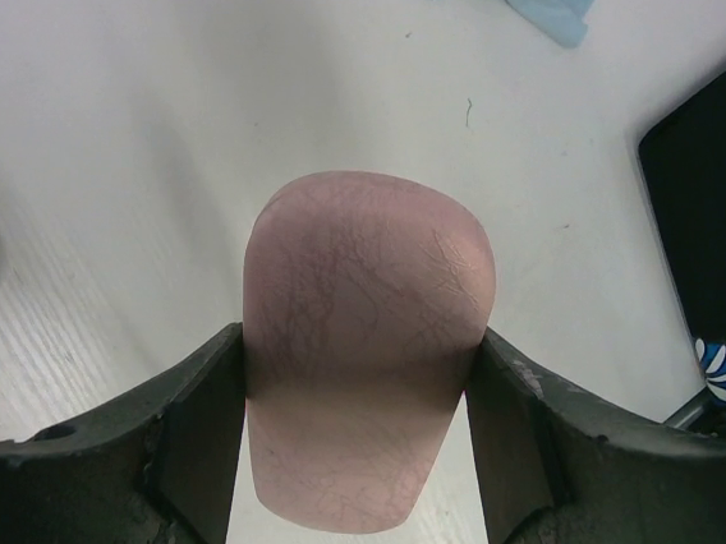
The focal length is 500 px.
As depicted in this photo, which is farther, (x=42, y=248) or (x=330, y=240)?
(x=42, y=248)

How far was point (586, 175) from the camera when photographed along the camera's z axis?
1.147 feet

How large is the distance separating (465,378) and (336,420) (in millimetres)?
36

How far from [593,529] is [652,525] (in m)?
0.01

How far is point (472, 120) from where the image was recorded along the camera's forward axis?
0.31 meters

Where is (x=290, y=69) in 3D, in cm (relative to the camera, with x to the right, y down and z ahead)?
(-3.8, -10.6, 25.8)

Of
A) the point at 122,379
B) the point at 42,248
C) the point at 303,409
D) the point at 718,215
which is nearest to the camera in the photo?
the point at 303,409

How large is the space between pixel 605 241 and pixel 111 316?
12.97 inches

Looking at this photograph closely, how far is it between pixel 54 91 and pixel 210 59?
0.07 m

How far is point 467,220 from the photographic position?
0.367ft

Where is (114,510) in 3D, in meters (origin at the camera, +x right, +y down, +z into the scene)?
(-0.032, 0.030, 0.063)

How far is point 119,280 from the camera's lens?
240 millimetres

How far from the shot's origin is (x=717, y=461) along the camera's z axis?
1.67 inches

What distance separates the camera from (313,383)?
0.410ft

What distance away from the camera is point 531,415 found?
8.6 centimetres

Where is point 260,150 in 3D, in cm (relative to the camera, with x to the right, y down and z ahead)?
(-5.3, -6.3, 25.8)

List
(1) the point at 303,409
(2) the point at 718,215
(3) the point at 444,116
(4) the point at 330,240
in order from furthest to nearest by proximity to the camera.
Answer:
(2) the point at 718,215 → (3) the point at 444,116 → (1) the point at 303,409 → (4) the point at 330,240

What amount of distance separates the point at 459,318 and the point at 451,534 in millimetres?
292

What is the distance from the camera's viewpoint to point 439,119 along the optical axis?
297 millimetres

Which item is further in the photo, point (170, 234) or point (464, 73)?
point (464, 73)

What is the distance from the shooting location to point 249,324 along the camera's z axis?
0.12m

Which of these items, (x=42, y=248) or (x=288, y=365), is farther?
(x=42, y=248)

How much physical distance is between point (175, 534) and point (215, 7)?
23.7 centimetres
